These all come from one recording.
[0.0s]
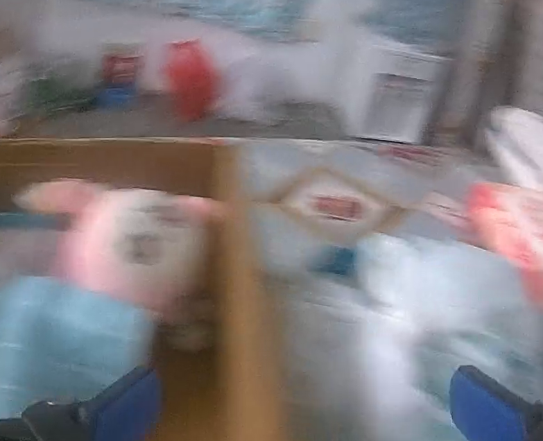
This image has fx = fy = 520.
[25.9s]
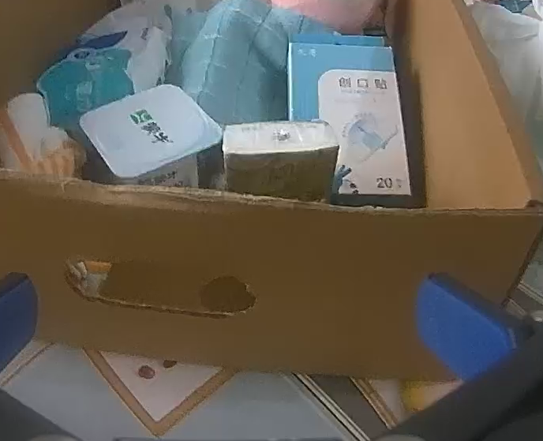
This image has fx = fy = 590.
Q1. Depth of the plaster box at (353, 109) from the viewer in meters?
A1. Roughly 0.357 m.

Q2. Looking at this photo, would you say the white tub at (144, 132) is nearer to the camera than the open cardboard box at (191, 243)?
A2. No.

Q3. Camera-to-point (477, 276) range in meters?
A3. Roughly 0.219 m.

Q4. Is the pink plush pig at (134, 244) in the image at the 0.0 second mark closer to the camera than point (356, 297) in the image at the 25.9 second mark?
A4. No.

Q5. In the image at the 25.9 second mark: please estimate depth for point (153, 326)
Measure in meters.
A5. Roughly 0.258 m.

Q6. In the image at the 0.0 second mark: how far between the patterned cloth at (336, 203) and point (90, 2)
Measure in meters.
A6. Roughly 1.493 m.

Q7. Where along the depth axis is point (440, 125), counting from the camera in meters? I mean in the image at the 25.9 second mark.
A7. Roughly 0.326 m.

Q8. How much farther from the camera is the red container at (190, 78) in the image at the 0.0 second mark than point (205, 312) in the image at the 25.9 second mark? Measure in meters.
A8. 1.473 m.

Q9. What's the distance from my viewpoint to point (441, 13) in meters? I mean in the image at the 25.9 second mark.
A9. Roughly 0.341 m.

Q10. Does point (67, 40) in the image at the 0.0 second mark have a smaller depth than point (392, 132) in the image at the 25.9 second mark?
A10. No.

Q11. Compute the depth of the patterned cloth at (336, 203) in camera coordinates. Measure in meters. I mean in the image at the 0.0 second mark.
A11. Roughly 0.590 m.

